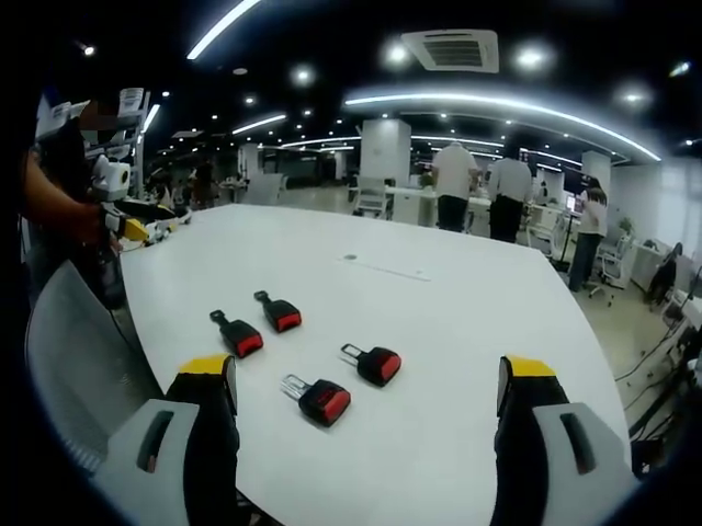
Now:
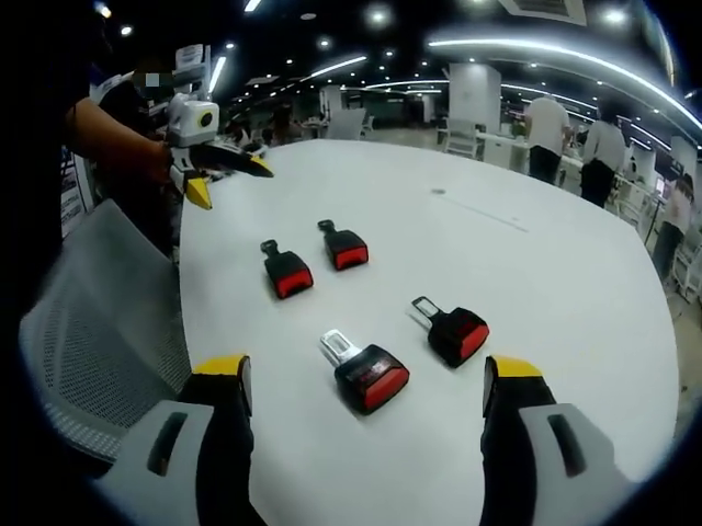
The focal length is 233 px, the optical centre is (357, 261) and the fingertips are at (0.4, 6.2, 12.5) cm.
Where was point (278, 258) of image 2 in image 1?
[230, 325]
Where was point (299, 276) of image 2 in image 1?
[252, 339]
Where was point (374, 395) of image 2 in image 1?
[331, 410]
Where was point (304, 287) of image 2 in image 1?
[256, 348]
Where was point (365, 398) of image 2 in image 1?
[325, 413]
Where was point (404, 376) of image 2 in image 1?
[347, 396]
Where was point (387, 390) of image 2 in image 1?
[339, 407]
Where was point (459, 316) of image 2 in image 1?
[376, 352]
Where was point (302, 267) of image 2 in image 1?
[252, 332]
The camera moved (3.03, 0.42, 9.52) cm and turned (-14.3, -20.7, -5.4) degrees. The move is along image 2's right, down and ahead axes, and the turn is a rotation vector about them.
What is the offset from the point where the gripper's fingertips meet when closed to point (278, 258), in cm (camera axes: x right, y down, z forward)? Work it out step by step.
In image 1: (230, 325)
Lens distortion: too large to triangulate
Estimated depth ≈ 30.9 cm
Right of the camera ≈ -11.0 cm
Down from the camera ≈ -0.5 cm
From the fingertips = (right, down, depth) - fingertips = (-11.0, -0.5, 30.9) - (0.4, 6.2, 12.5) = (-11.4, -6.7, 18.4) cm
Would the fingertips close on that exact spot? no
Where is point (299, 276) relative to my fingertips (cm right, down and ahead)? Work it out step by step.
In image 1: (252, 339)
Lens distortion: too large to triangulate
Estimated depth ≈ 28.0 cm
Right of the camera ≈ -7.1 cm
Down from the camera ≈ 1.9 cm
From the fingertips = (right, down, depth) - fingertips = (-7.1, 1.9, 28.0) - (0.4, 6.2, 12.5) = (-7.5, -4.3, 15.5) cm
Would the fingertips close on that exact spot? no
